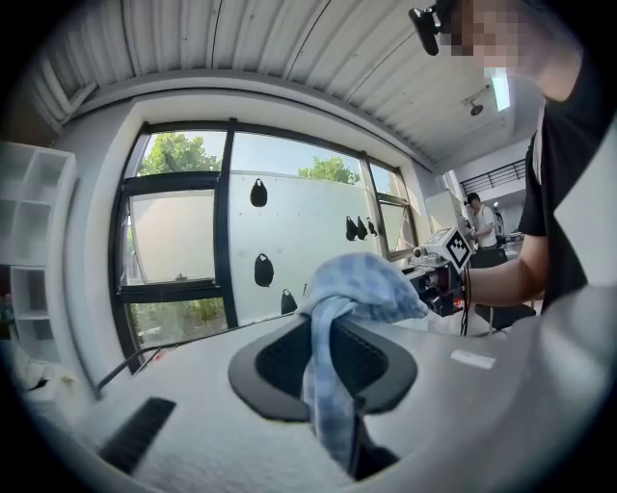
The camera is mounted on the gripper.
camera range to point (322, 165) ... 158 centimeters.
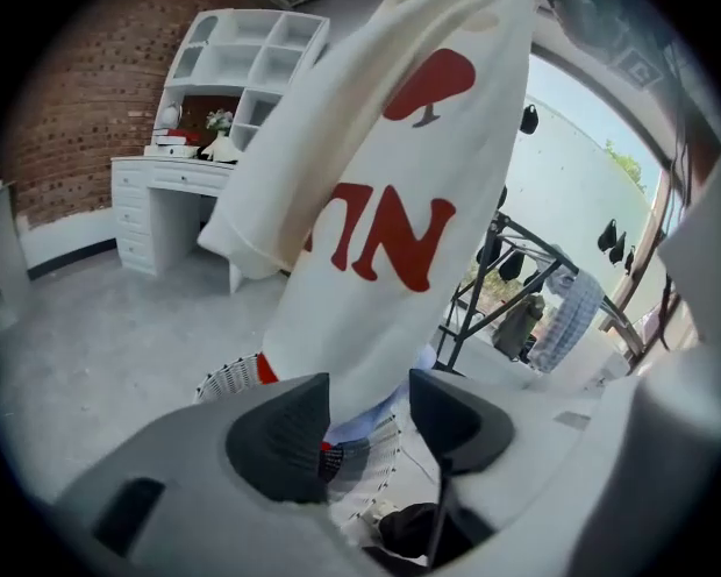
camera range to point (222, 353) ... 68 centimeters.
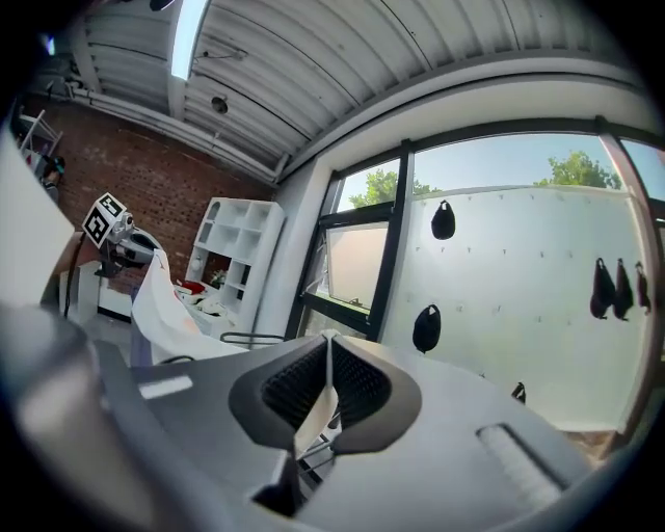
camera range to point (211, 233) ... 153 centimeters.
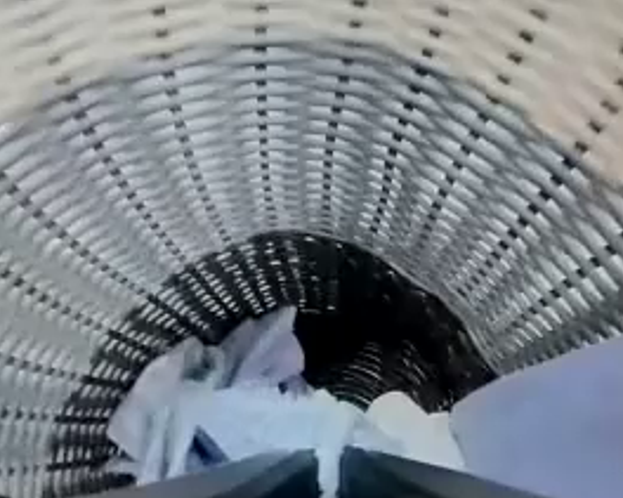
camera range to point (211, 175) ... 20 centimeters.
